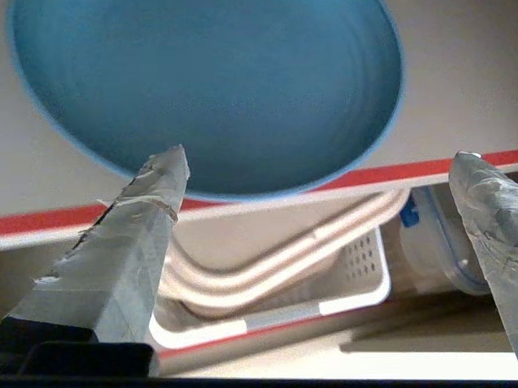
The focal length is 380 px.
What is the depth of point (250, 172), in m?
0.186
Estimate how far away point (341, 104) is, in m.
0.220
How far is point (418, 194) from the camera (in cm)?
47.3
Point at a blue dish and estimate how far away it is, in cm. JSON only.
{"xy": [234, 64], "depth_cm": 21.8}
